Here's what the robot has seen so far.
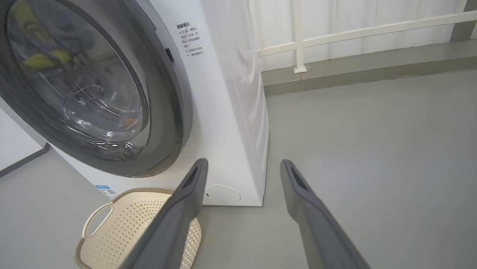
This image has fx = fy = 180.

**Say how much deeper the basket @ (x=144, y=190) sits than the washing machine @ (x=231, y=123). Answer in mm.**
about 182 millimetres

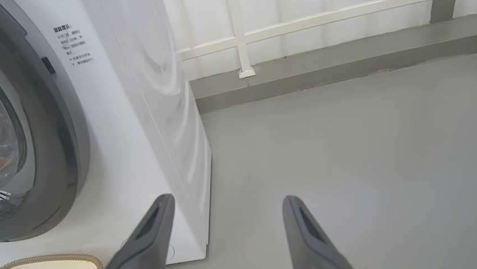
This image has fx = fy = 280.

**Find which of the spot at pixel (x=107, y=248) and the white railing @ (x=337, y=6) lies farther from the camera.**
the white railing @ (x=337, y=6)

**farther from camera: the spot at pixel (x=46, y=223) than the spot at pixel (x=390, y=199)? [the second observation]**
no

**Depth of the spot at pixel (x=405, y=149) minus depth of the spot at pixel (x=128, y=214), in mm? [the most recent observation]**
about 253 millimetres

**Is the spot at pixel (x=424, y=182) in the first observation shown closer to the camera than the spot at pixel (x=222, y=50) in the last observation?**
yes

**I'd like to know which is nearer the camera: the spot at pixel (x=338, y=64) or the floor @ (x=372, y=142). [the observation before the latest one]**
the floor @ (x=372, y=142)

